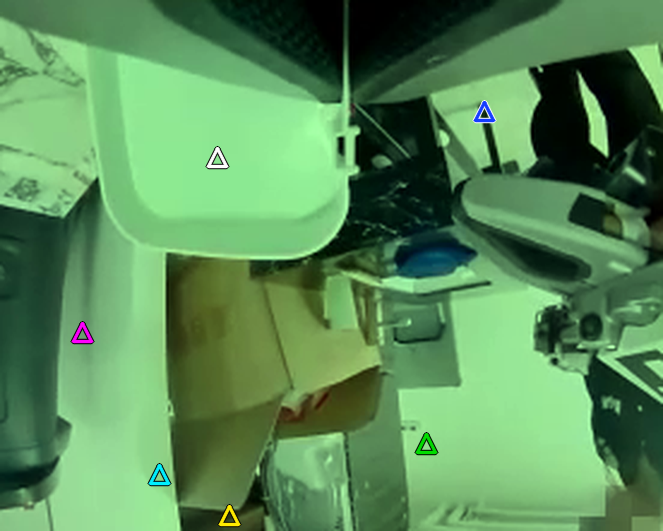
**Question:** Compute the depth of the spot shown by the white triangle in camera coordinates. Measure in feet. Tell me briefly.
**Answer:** Somewhere near 0.4 feet.

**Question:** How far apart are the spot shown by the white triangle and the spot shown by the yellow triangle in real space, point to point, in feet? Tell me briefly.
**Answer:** Roughly 8.1 feet in a straight line.

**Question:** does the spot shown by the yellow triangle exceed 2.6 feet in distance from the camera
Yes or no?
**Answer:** yes

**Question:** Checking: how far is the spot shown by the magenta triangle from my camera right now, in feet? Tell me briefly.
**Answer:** Around 3.3 feet.

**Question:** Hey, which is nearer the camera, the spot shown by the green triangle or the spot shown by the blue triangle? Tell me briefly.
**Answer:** I'd say the spot shown by the blue triangle.

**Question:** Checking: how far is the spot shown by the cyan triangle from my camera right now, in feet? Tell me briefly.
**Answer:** It's about 2.4 feet away.

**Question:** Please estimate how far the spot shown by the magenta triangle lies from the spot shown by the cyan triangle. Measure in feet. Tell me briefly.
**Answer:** Approximately 1.8 feet.

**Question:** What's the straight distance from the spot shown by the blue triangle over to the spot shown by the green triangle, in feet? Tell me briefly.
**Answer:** ~8.9 feet

